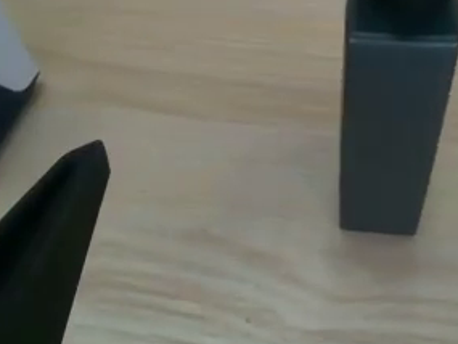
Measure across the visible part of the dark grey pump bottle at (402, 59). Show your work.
Real size ≈ 3.3 cm
Endpoints: (344, 55), (454, 63)
Size in pixels = √((454 - 344)² + (63 - 55)²) = 110 px
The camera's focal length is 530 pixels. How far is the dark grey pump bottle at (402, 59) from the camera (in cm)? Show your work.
Depth = focal length × real size / size in pixels = 530 × 3.3 / 110 = 15.9 cm
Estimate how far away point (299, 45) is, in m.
0.322
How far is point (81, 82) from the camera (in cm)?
31.1
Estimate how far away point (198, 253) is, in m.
0.232
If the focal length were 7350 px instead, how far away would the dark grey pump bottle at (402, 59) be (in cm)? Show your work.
Depth = focal length × real size / size in pixels = 7350 × 3.3 / 110 = 220.5 cm
